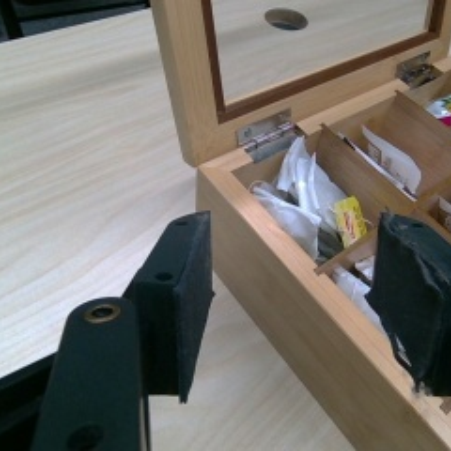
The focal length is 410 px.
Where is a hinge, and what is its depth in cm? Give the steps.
Position in the image: (265, 138)
Edges: (261, 121), (274, 153)
Span in pixels = √((274 − 261)² + (153 − 121)²) = 35 px
Real span ≈ 1.8 cm
Distance = focal length × real span / span in pixels = 410 × 1.8 / 35 = 21.1 cm
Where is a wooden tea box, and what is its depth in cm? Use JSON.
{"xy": [314, 79], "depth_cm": 23.6}
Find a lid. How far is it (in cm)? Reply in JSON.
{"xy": [262, 61], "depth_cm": 21.4}
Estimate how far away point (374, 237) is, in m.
0.199
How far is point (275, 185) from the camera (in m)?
0.223
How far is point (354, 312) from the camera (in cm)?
16.7
